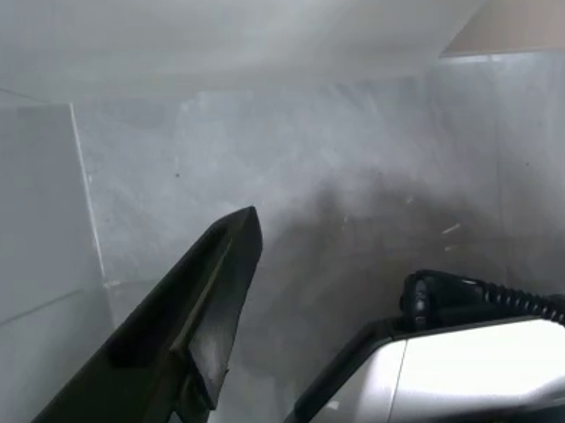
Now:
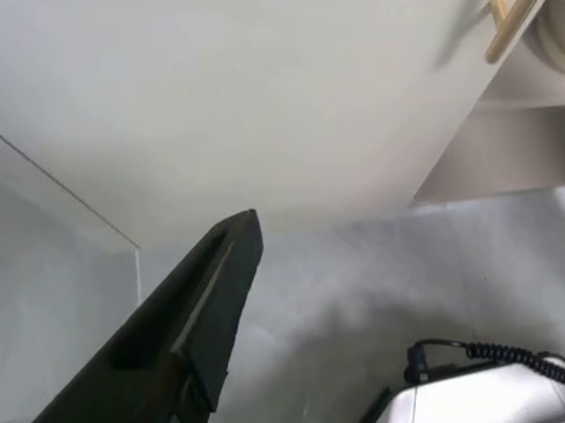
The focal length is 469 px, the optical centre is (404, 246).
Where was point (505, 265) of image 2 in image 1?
[559, 149]
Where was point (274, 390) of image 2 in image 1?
[253, 280]
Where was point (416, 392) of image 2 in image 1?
[407, 344]
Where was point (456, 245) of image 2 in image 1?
[498, 116]
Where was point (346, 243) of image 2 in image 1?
[348, 102]
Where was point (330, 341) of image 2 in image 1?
[322, 229]
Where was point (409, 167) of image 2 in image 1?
[429, 12]
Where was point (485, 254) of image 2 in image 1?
[535, 131]
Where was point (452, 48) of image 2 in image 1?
out of view
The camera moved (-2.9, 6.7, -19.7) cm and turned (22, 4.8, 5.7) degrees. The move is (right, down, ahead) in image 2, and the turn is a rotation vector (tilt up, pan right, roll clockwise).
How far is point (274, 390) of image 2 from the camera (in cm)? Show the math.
In image 1: (253, 280)
Lens distortion: small
Without the rotation = (253, 280) rotated by (-22, -4.8, -5.7) degrees = (201, 501)
Shift in y = 501 − 390 = 111 px
Pixels from centre = 501 − 246 = 255 px
Depth = (focal length × move down − pixels from centre × move ahead) ÷ shift = (469 × 6.7 − 255 × (-19.7)) ÷ 111 = (3142.3 − (-5023.5)) ÷ 111 = 8165.8 ÷ 111 = 73.6 cm
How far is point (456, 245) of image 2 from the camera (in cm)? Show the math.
In image 1: (498, 116)
Lens distortion: small
Without the rotation = (498, 116) rotated by (-22, -4.8, -5.7) degrees = (451, 293)
Shift in y = 293 − 245 = 48 px
Pixels from centre = 293 − 246 = 47 px
Depth = (focal length × move down − pixels from centre × move ahead) ÷ shift = (469 × 6.7 − 47 × (-19.7)) ÷ 48 = (3142.3 − (-925.9)) ÷ 48 = 4068.2 ÷ 48 = 84.8 cm
